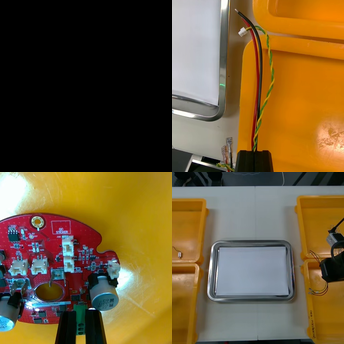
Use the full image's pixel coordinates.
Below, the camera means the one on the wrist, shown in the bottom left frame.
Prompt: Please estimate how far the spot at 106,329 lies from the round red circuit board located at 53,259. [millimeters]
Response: 85 mm

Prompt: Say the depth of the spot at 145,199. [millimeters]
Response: 83 mm

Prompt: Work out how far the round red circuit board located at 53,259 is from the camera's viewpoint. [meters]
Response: 0.08 m

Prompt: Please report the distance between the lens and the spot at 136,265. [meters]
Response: 0.10 m

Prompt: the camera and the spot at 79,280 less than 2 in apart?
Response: No

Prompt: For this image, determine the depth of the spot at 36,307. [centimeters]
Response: 10 cm

